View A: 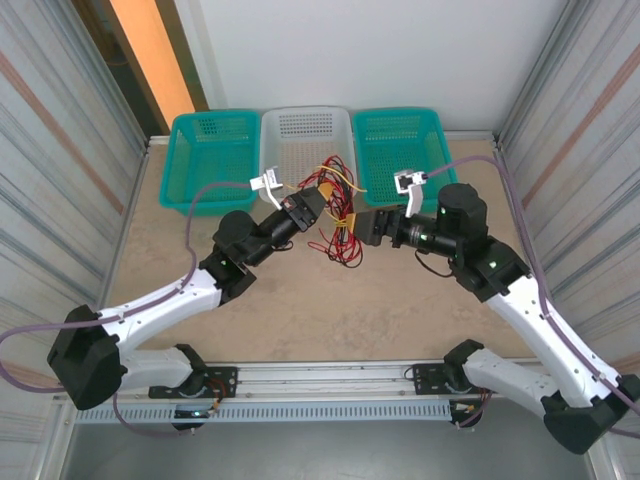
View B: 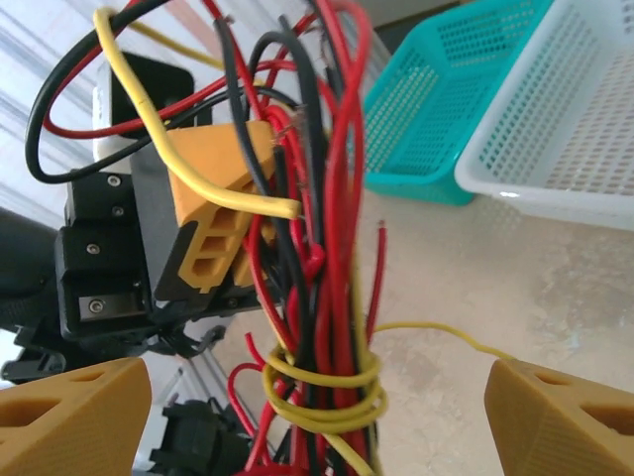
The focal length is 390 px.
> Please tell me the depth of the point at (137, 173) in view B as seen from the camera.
0.149 m
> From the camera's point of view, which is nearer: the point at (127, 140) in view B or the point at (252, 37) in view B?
the point at (127, 140) in view B
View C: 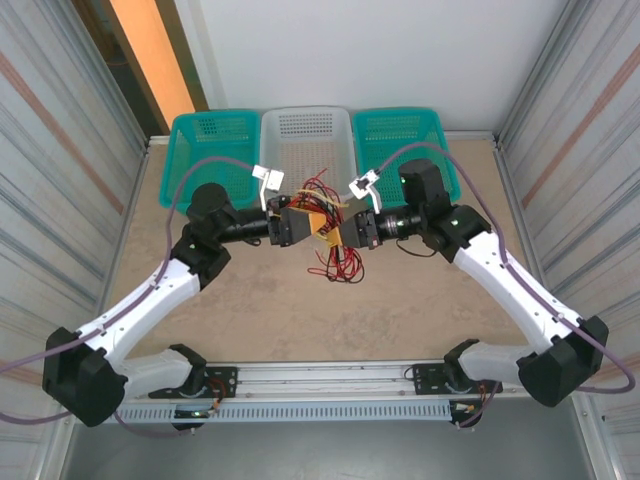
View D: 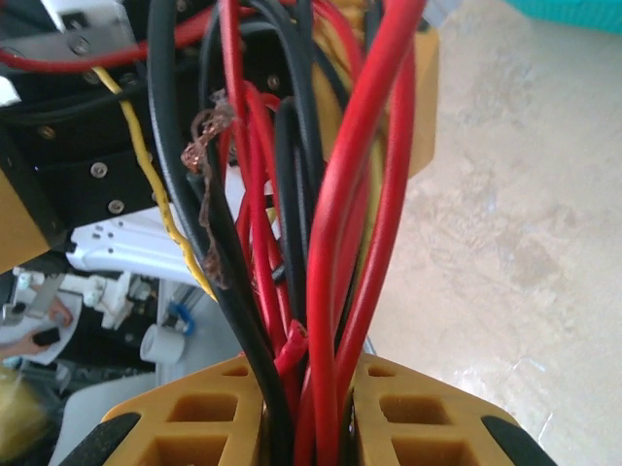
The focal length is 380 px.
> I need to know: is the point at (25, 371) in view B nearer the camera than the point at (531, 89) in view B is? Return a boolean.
true
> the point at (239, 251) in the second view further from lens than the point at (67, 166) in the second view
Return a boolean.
false
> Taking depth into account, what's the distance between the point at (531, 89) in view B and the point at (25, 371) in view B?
0.571 m
